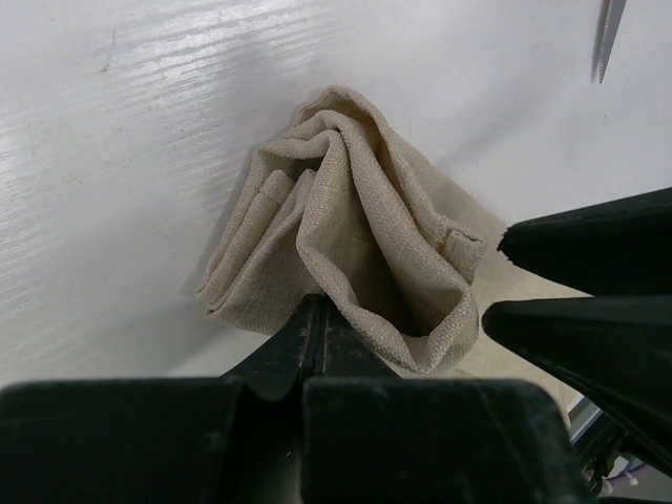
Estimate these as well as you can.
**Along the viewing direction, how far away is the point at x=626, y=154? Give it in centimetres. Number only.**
29.2

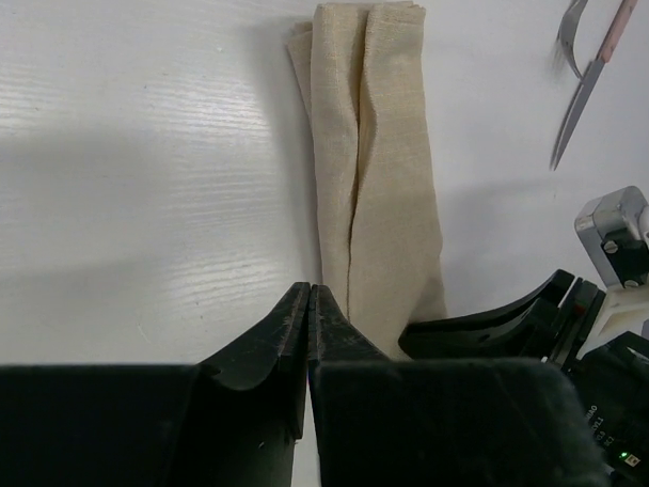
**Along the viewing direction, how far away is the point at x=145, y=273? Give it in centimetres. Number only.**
21.3

